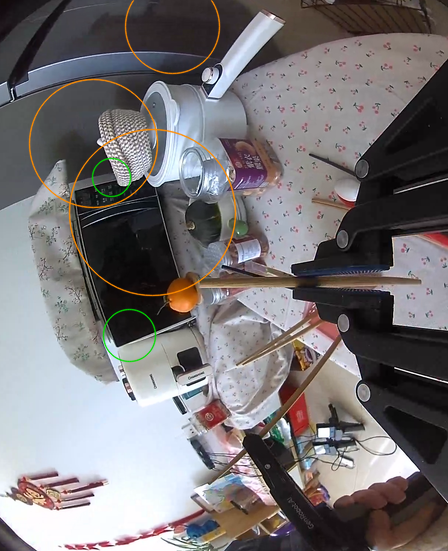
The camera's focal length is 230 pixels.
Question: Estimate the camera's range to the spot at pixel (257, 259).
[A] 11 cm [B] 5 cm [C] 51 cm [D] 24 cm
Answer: C

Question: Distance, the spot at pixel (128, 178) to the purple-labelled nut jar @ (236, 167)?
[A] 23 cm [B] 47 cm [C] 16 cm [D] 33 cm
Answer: A

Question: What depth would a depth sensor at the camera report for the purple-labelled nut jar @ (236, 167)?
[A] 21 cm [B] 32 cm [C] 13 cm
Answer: B

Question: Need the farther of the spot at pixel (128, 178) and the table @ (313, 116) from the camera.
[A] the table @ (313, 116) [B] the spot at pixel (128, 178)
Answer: B

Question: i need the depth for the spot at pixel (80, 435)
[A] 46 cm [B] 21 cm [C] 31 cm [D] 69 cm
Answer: D

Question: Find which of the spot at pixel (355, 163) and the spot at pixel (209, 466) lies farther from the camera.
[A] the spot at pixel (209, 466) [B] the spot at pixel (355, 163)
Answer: A

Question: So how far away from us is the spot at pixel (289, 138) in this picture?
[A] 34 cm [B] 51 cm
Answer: A

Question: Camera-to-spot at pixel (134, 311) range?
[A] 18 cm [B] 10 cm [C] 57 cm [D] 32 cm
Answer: C

